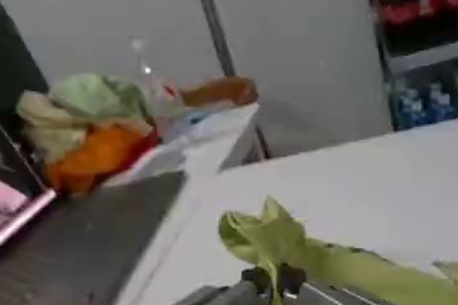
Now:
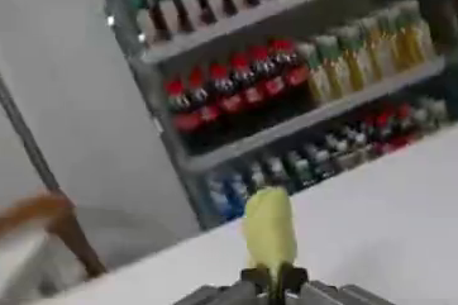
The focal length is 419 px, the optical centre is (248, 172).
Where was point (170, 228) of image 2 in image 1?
[335, 133]
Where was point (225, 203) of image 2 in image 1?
[419, 110]
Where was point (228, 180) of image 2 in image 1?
[425, 87]
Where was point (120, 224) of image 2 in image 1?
[287, 121]
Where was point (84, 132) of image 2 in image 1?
[269, 21]
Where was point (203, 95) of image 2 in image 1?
out of view
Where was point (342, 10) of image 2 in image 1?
out of view
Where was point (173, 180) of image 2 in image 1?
[350, 84]
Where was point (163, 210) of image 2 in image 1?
[332, 114]
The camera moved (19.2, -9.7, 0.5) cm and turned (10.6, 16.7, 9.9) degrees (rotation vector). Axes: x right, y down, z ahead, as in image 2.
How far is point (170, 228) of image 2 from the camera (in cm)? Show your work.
Same point in image 1: (335, 133)
Lens distortion: small
Corrected for the turn = (335, 133) rotated by (-10.6, -16.7, -9.9) degrees = (211, 207)
Disparity in x = 211 - 170 = 41 px
Pixels from centre = 211 - 248 = -37 px
Depth = (focal length × move right - pixels from centre × move ahead) / disparity = (419 × 19.2 - (-37) × 0.5) / 41 = (8044.8 - (-18.5)) / 41 = 8063.3 / 41 = 196.7 cm
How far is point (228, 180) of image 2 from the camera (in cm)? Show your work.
Same point in image 1: (425, 87)
Lens distortion: small
Corrected for the turn = (425, 87) rotated by (-10.6, -16.7, -9.9) degrees = (282, 153)
Disparity in x = 282 - 228 = 54 px
Pixels from centre = 282 - 248 = 34 px
Depth = (focal length × move right - pixels from centre × move ahead) / disparity = (419 × 19.2 - 34 × 0.5) / 54 = (8044.8 - 17) / 54 = 8027.8 / 54 = 148.7 cm
